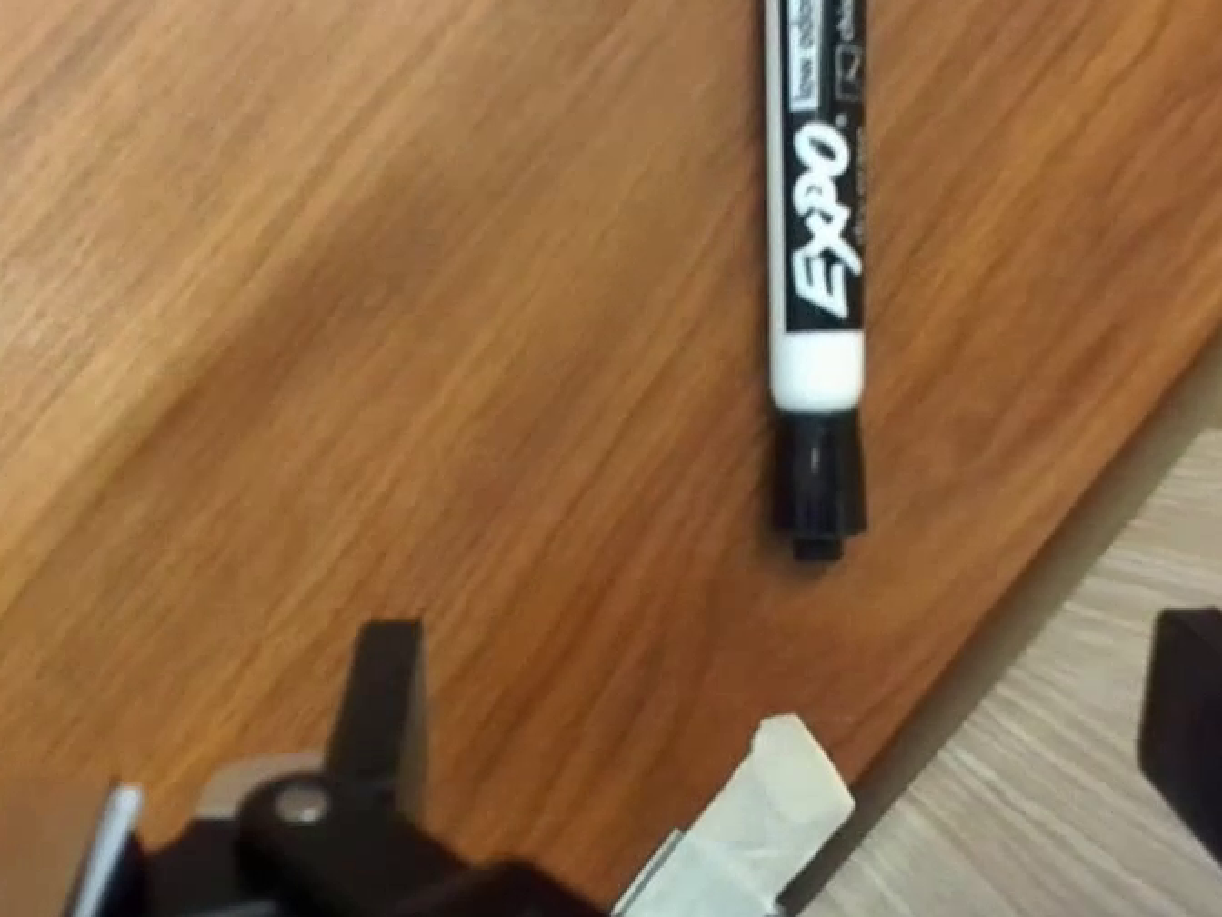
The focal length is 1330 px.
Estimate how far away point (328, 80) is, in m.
0.232
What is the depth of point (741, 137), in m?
0.244
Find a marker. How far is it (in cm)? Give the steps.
Position in the image: (822, 102)
Edge pixels: (770, 213), (864, 213)
Apparent size = 864 - 770 = 94 px
Physical size ~ 1.7 cm
Distance = focal length * physical size / apparent size = 1330 * 1.7 / 94 = 24.1 cm
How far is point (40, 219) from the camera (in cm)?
22.8
